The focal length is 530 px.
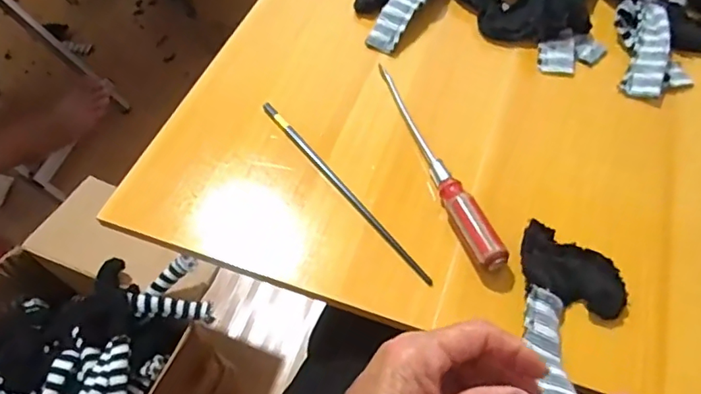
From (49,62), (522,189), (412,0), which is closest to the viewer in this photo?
(522,189)

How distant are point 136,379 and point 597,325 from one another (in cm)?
51.6

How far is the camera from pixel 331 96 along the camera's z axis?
1.738 ft

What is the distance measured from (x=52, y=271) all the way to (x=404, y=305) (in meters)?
0.59

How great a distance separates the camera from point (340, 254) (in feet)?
1.42

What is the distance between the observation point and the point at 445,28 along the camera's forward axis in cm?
59.1

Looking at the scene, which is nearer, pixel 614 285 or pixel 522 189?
pixel 614 285

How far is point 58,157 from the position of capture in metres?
1.08

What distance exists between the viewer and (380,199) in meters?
0.46

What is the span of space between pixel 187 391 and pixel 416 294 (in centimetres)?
45.2

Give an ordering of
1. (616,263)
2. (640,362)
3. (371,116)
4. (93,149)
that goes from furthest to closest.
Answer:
(93,149)
(371,116)
(616,263)
(640,362)

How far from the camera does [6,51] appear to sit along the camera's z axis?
54.30 inches

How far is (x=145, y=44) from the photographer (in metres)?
1.49

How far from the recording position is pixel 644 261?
0.41 metres

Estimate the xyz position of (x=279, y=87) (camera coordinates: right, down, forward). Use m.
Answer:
(-0.072, -0.111, 0.533)

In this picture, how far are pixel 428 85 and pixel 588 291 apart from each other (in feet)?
0.83

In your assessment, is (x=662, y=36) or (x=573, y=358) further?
(x=662, y=36)

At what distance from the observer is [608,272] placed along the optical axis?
1.307 feet

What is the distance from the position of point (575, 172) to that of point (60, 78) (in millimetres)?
1454

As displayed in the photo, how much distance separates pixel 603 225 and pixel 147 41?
139.6 cm

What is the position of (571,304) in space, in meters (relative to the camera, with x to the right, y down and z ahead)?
(0.166, 0.081, 0.396)

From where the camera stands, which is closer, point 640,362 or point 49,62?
point 640,362

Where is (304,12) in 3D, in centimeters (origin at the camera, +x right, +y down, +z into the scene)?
(-5.3, -21.1, 60.2)
